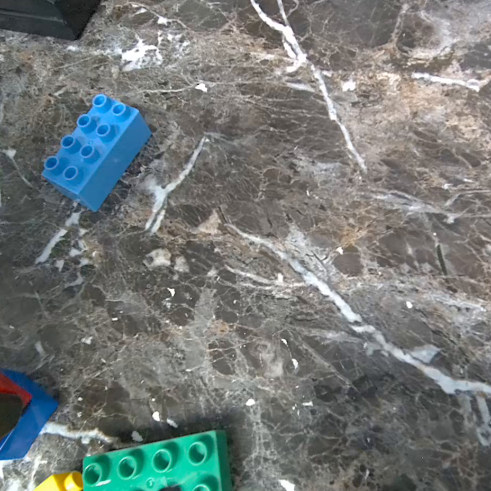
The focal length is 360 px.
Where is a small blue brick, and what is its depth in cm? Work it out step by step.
Location: (87, 166)
Endpoints: (64, 194), (131, 107)
Span in the image = √((131 − 64)² + (194 − 107)²) = 110 px
Real span ≈ 6.5 cm
Distance = focal length × real span ÷ span in the image = 360 × 6.5 ÷ 110 = 21.3 cm
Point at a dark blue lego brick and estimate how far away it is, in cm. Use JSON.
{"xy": [13, 446], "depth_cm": 17.5}
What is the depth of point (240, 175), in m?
0.225
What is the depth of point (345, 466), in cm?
17.0
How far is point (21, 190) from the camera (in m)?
0.242
